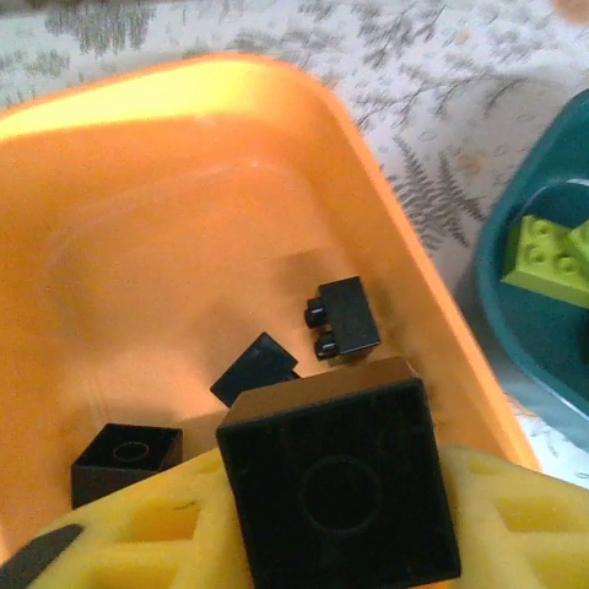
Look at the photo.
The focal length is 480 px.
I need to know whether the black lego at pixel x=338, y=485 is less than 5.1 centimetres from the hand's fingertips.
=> yep
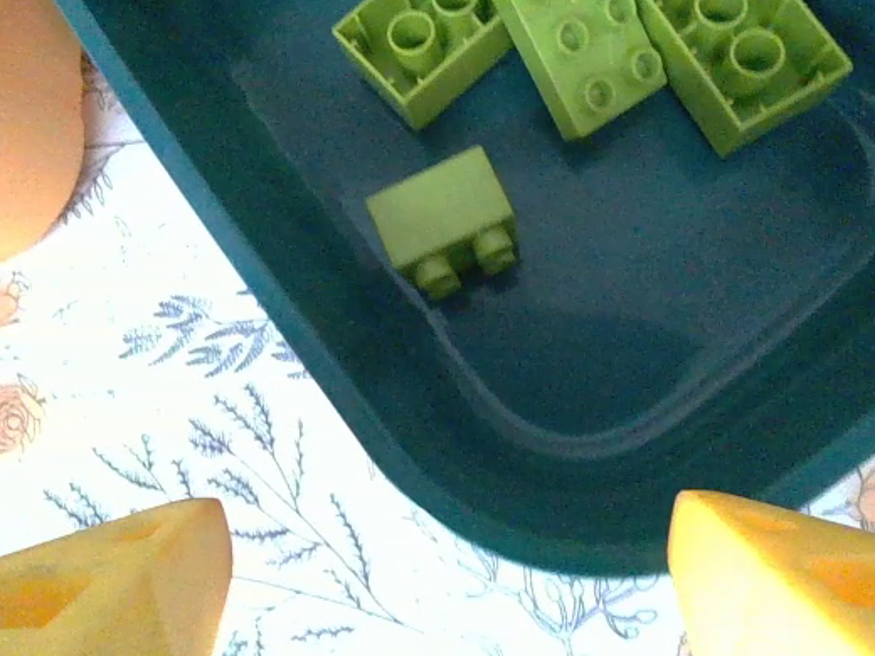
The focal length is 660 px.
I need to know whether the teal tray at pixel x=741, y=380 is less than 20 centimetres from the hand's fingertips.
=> yep
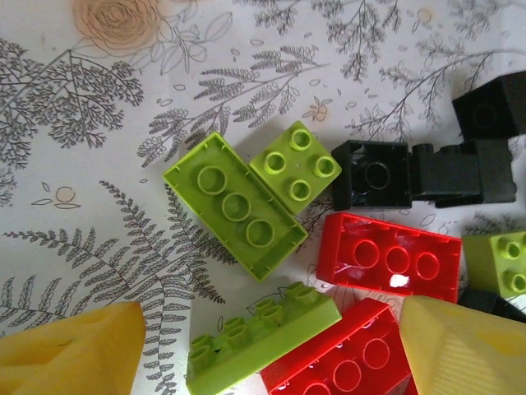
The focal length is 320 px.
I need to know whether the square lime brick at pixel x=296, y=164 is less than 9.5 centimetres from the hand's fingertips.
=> yep
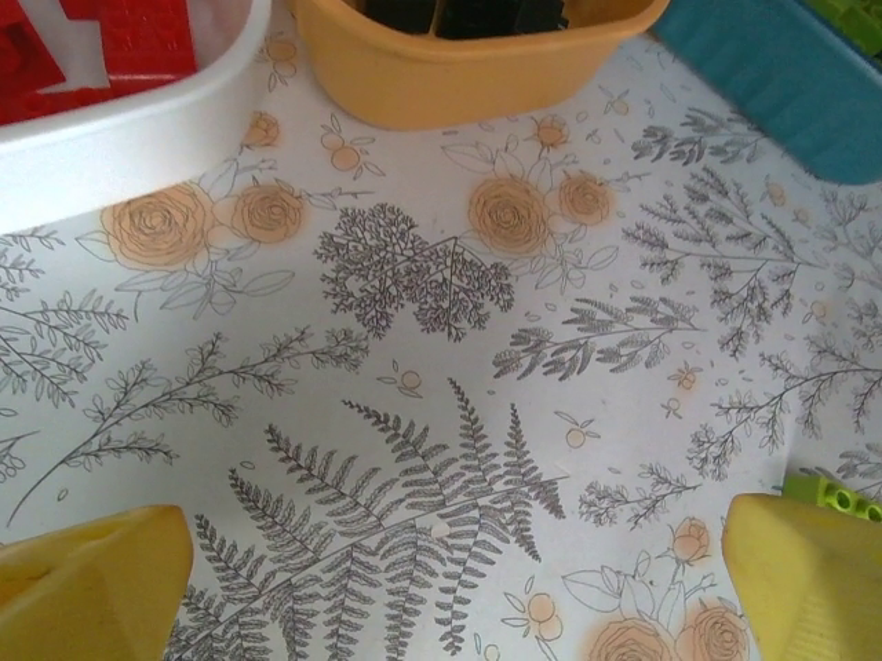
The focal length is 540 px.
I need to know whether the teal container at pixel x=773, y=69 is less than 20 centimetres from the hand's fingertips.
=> nope
